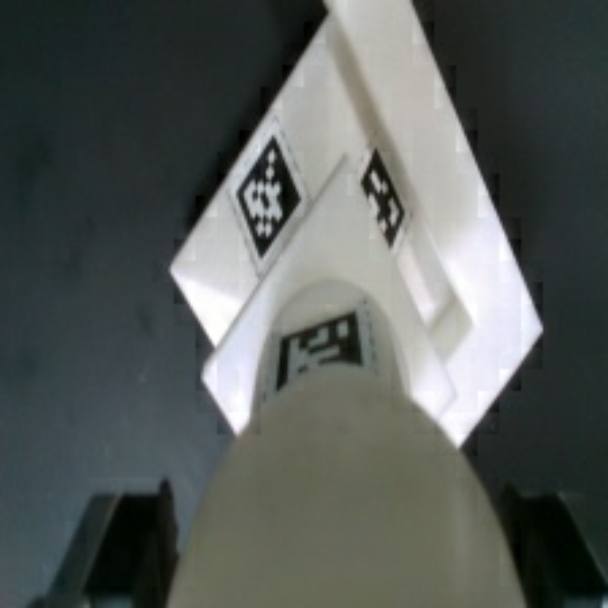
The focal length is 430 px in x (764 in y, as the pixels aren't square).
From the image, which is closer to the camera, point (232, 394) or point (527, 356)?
point (232, 394)

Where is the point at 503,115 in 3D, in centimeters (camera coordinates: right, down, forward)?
(8.2, -4.4, 18.1)

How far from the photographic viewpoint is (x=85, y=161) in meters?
0.179

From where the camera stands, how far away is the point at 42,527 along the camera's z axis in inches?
8.09

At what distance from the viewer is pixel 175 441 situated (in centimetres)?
20.0

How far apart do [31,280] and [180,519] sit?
8.9 centimetres

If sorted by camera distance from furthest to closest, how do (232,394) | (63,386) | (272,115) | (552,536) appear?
(63,386) > (272,115) > (232,394) > (552,536)

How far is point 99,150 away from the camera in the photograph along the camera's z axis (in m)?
0.179

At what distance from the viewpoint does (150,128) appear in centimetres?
17.8

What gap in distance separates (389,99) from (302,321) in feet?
0.217

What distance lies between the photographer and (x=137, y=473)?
0.202 m

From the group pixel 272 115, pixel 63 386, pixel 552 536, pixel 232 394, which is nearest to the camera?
pixel 552 536

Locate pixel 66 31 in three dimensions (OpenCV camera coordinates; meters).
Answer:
(-0.096, -0.060, 0.171)

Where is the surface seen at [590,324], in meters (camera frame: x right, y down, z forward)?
(0.129, 0.007, 0.197)

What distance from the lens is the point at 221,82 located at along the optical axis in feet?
0.577

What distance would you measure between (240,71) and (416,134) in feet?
0.239

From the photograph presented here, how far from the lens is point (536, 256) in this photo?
0.192 metres

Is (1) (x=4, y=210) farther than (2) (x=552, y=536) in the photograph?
Yes

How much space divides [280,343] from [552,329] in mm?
149

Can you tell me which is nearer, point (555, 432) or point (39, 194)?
point (39, 194)

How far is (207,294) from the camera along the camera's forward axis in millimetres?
175

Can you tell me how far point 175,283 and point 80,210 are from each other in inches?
1.67

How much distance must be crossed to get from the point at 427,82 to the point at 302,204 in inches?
1.97
